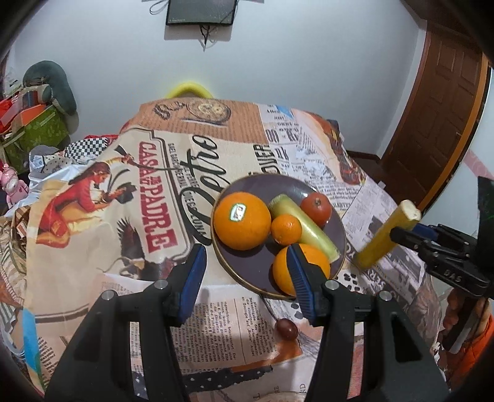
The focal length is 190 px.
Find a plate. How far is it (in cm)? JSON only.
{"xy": [249, 267], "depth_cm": 20.9}
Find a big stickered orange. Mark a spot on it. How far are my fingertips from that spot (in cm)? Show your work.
Where the fingertips would meet: pixel (247, 248), depth ≈ 13.1 cm
Big stickered orange: pixel (240, 216), depth ≈ 19.2 cm
Ahead = object depth − fingertip depth = 19.2 − 13.1 = 6.1 cm
Right of the fingertips ≈ -0.7 cm
Down from the fingertips ≈ -1.7 cm
Distance = √(ahead² + right² + down²) = √(6.1² + (-0.7)² + (-1.7)²) = 6.4 cm
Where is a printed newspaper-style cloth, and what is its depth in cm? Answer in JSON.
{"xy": [117, 226], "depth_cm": 20.4}
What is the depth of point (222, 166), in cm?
35.4
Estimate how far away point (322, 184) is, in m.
0.356
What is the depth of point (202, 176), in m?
0.314
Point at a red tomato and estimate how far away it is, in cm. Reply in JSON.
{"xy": [316, 204], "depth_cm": 24.4}
